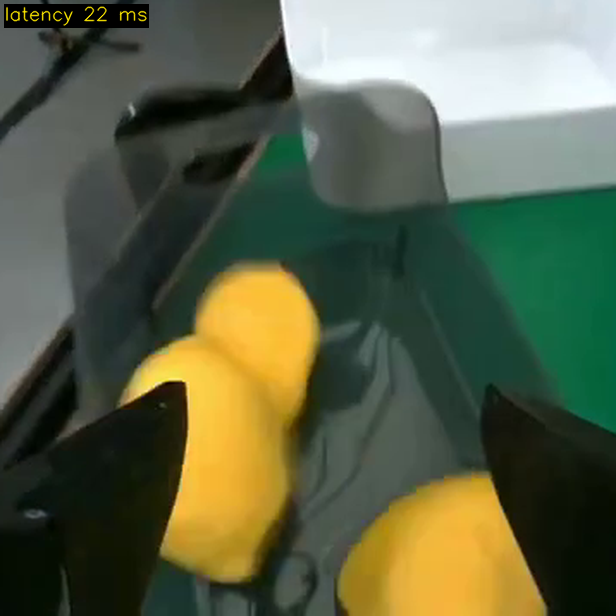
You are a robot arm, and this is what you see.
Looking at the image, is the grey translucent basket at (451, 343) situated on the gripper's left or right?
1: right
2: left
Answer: 1: right
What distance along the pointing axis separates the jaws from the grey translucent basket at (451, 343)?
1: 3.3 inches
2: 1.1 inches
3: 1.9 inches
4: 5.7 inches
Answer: 4: 5.7 inches
